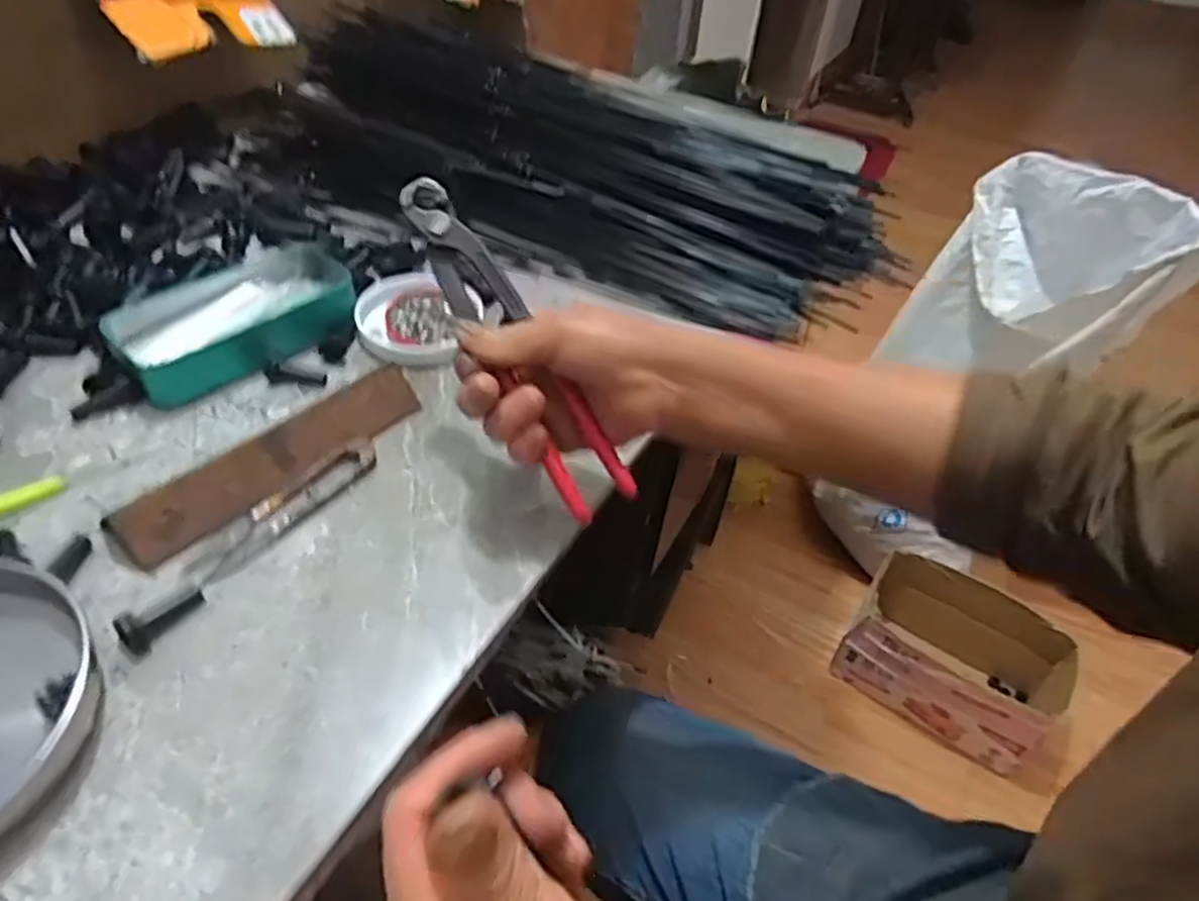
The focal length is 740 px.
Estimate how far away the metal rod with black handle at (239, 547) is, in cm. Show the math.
Endpoints: (122, 643), (370, 443)
Physical size ~ 17.0 cm
Apparent size = sqrt((370 - 122)**2 + (643 - 443)**2) = 319 px
Depth = focal length * physical size / apparent size = 740 * 17.0 / 319 = 39.4 cm
